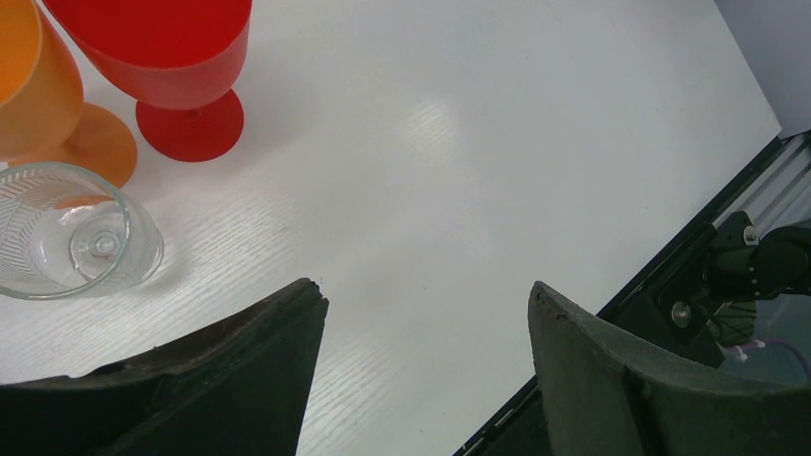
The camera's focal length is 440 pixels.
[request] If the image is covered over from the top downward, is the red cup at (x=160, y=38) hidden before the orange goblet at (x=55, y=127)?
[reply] yes
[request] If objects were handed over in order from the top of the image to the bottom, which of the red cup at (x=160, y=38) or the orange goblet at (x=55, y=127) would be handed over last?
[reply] the orange goblet
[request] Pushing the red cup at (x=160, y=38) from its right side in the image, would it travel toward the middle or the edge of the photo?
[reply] the edge
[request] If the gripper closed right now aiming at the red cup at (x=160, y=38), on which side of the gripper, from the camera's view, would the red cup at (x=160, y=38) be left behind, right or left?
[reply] left
